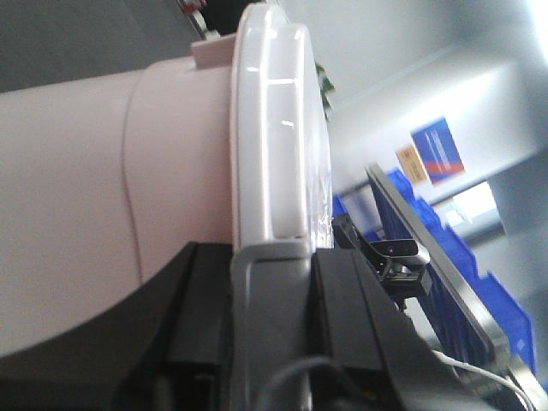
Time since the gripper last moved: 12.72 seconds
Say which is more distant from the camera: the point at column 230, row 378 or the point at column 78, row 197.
the point at column 78, row 197
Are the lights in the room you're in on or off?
On
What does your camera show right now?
A tilted, close-up view of a large pale pink surface beside a glossy white, rounded part, with a brightly lit room behind.
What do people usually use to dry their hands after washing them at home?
A towel
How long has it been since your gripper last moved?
12.72 seconds
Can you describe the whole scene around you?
A smooth pale pink surface fills much of the left side, next to a glossy white curved part with dark pieces below it. Beyond it is a tilted view of a room with white walls, bright lights, small signs and a row of blue items.
